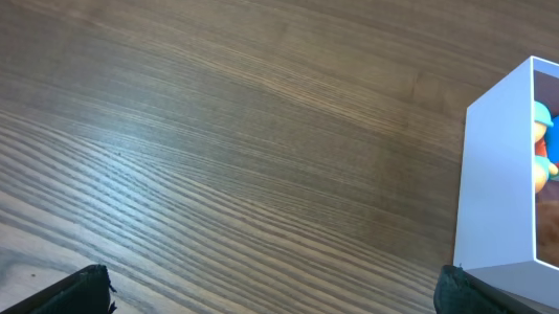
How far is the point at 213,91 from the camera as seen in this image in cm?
35.3

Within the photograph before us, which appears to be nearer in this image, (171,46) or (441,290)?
(441,290)

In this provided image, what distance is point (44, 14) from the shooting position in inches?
14.32

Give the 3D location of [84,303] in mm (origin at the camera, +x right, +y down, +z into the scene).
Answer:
(-48, 36, 81)

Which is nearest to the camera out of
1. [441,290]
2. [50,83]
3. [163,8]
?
[441,290]

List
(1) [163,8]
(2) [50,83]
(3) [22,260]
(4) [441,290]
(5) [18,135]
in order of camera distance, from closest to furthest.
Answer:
(4) [441,290], (3) [22,260], (5) [18,135], (2) [50,83], (1) [163,8]

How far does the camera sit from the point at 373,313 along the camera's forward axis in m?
0.29

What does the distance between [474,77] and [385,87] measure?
11.9 centimetres

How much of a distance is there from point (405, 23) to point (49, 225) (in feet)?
1.46

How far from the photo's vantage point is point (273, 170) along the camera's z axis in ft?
1.07

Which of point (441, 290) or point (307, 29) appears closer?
point (441, 290)

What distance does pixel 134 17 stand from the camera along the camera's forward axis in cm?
37.8

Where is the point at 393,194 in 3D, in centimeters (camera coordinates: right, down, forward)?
(11.1, 3.7, 33.4)

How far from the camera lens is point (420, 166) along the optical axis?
0.35 meters

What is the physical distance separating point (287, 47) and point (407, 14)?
173mm

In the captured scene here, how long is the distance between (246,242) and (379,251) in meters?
0.12

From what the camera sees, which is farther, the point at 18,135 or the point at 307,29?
the point at 307,29

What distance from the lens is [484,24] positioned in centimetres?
44.9

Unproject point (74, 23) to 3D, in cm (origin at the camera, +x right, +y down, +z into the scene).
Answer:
(-22.2, -14.4, 36.4)

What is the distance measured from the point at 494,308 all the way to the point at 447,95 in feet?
1.21

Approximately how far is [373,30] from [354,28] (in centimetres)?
2.4

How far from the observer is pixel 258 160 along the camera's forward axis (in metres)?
0.33

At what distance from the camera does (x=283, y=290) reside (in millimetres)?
285
